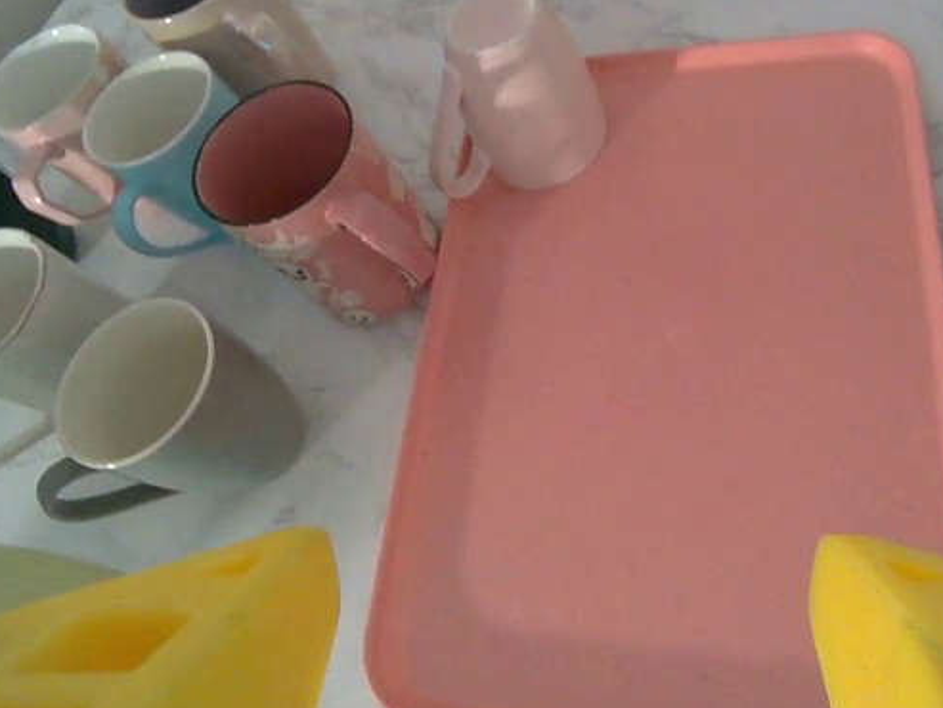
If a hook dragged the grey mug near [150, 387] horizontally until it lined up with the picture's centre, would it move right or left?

Right

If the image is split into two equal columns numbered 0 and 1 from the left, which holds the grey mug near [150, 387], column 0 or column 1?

Column 0

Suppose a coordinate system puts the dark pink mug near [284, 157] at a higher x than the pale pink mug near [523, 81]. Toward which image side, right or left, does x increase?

Left

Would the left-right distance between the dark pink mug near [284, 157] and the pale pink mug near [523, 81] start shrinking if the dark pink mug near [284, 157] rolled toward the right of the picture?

Yes

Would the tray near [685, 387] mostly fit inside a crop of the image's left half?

No

